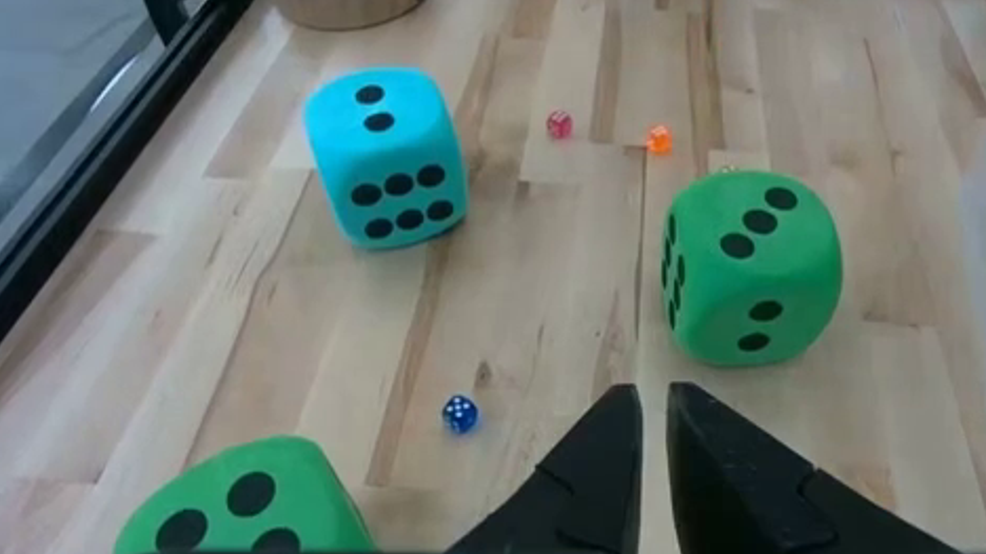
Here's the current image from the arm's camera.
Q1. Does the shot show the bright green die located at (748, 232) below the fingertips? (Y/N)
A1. N

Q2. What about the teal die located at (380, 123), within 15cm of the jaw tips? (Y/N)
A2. N

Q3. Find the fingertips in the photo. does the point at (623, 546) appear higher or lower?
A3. lower

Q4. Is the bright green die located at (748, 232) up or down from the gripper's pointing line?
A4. down

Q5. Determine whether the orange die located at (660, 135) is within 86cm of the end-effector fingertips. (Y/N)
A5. Y

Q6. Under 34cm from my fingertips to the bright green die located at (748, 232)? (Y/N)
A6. Y

